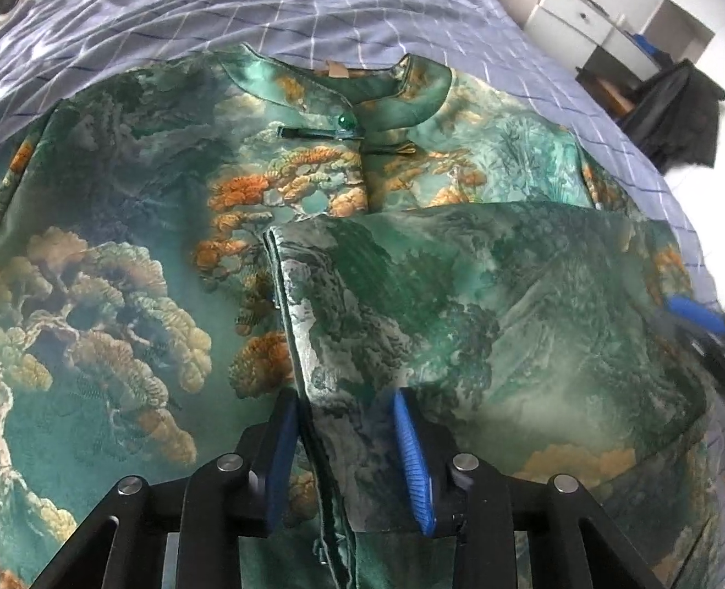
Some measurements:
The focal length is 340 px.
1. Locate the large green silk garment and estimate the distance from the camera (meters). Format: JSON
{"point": [125, 278], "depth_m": 0.105}
